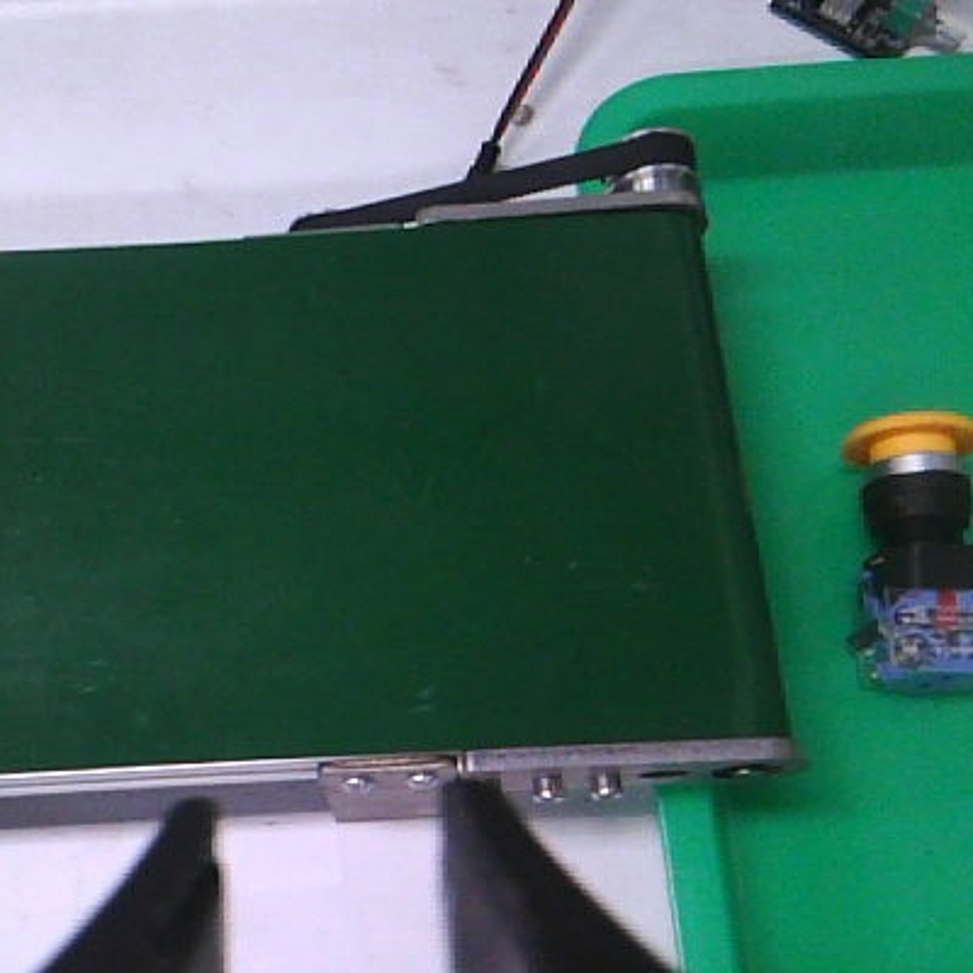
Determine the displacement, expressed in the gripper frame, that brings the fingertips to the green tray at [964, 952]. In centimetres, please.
Move the gripper 16.4 cm right, 13.8 cm down and 16.4 cm forward.
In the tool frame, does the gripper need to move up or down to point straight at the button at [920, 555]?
In gripper coordinates, pointing straight at the button at [920, 555] requires the gripper to move down.
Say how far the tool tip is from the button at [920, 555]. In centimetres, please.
Looks like 26.7 cm.
